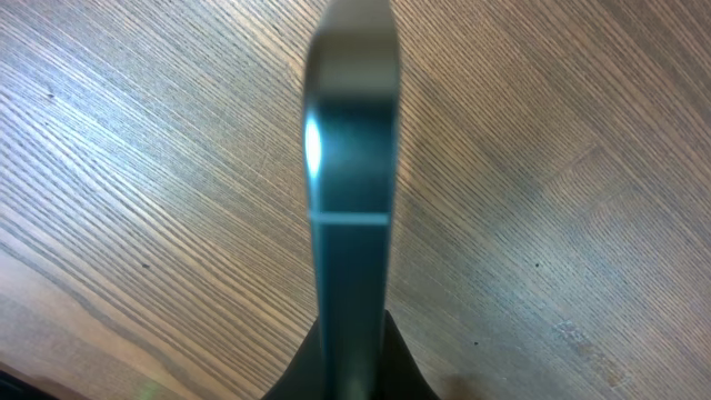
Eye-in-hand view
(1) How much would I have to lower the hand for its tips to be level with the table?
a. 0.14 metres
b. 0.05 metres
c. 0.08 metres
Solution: a
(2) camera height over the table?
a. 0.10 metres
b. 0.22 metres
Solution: b
